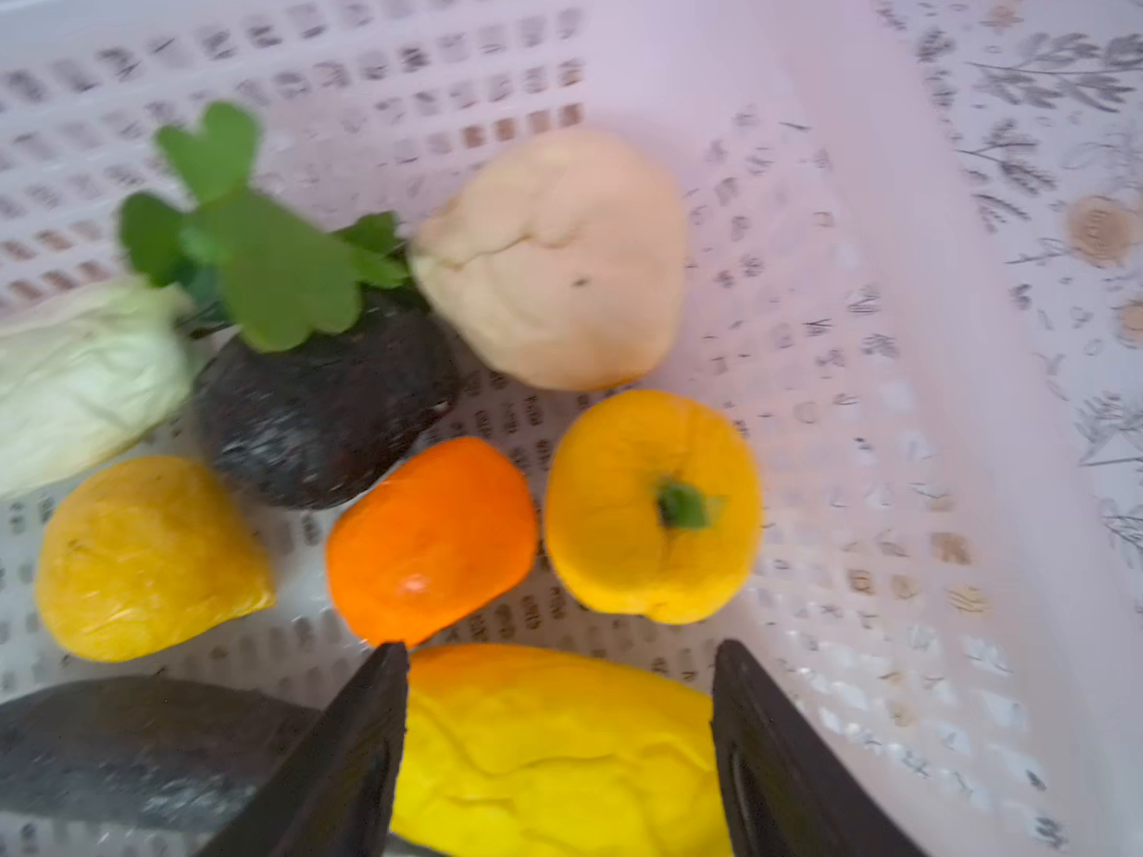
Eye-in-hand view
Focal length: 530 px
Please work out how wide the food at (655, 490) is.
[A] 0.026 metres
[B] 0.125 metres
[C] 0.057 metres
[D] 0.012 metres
C

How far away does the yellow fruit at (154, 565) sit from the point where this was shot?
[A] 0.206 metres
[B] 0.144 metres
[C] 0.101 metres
B

